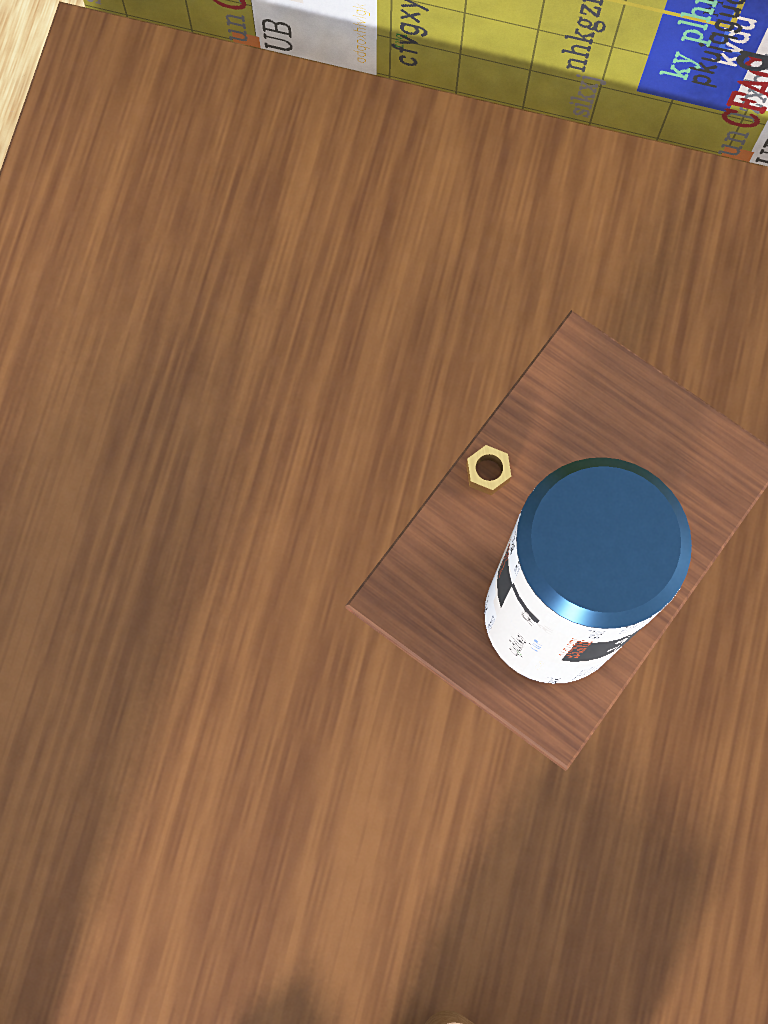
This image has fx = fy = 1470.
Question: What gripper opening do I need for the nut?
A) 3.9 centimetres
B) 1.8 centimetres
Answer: B) 1.8 centimetres

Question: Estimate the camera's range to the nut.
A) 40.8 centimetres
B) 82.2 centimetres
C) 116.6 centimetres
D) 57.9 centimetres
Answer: D) 57.9 centimetres

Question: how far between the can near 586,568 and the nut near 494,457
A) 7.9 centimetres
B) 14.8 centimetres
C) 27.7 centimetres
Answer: B) 14.8 centimetres

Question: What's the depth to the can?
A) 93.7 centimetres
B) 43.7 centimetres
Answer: B) 43.7 centimetres

